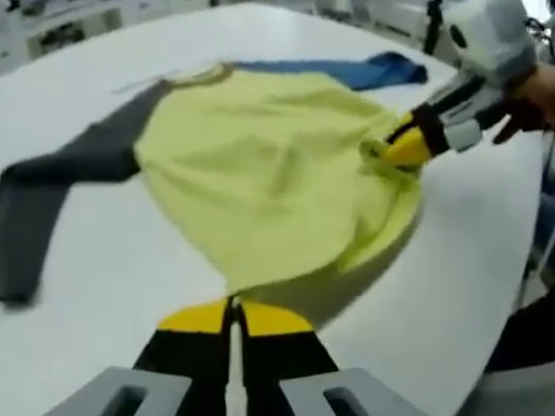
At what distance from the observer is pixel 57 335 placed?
0.475 ft

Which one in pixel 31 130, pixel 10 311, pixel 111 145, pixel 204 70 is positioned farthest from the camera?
pixel 204 70

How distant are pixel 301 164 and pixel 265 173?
39 millimetres

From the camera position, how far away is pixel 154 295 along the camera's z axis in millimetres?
182

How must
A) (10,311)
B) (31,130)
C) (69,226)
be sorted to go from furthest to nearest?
(31,130), (69,226), (10,311)

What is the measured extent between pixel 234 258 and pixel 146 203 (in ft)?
0.327

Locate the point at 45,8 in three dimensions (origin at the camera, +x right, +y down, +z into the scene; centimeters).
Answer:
(-418.7, -368.6, 300.7)

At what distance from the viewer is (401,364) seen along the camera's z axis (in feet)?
0.519

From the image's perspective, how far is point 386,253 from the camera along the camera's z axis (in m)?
0.219

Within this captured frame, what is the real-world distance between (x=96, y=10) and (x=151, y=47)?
1891mm

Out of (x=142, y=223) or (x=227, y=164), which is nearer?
(x=142, y=223)

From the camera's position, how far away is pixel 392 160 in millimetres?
249

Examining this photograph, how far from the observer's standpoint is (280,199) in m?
0.244

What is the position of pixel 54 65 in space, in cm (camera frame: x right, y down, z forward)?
(-58.9, -37.9, 52.7)

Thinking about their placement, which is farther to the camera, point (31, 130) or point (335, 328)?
point (31, 130)

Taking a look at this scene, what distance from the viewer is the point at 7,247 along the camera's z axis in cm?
17.4

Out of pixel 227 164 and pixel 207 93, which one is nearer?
pixel 227 164

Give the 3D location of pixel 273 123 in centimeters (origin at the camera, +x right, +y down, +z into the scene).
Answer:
(-0.3, -9.7, 32.1)

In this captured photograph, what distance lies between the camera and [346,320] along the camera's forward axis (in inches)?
7.10

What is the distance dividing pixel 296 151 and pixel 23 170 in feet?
0.984

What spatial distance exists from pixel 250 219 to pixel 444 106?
8.05 inches

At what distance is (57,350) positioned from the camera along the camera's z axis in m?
0.138

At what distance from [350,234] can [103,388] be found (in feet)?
0.624
